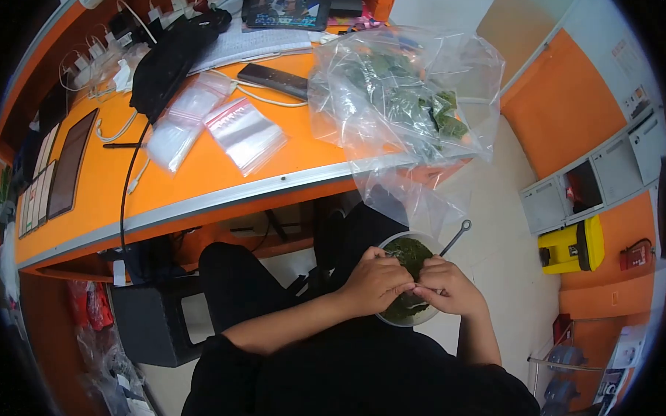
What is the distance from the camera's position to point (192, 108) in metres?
0.262

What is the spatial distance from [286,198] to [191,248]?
0.809 metres

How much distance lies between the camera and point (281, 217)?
0.739 m

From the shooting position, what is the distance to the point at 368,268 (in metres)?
0.316

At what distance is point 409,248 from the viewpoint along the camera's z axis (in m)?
0.432

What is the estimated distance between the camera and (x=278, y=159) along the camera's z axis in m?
0.276

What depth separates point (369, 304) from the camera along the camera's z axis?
0.296 metres

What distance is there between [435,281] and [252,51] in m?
0.482

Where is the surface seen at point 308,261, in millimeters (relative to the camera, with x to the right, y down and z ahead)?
(-137, 293, 1222)

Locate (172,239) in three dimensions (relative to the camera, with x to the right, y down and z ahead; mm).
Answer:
(-734, 144, 838)

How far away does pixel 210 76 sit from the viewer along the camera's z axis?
0.946 feet

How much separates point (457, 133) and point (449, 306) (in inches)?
9.74

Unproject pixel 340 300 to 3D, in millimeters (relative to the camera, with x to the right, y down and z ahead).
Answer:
(10, 134, 306)

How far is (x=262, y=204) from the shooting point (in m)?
0.306

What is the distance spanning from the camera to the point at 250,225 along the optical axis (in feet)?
2.381
